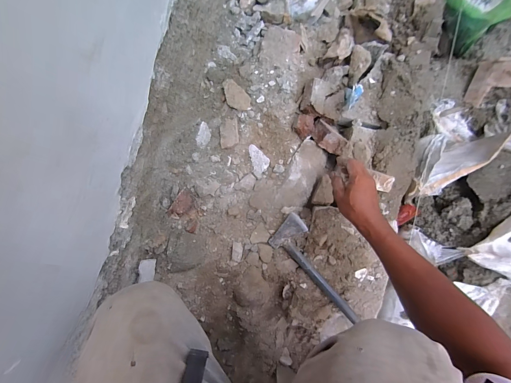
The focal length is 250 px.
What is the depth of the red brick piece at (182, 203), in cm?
61.6
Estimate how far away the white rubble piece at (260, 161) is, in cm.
63.9
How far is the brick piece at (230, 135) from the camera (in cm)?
63.5
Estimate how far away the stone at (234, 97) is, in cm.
64.1
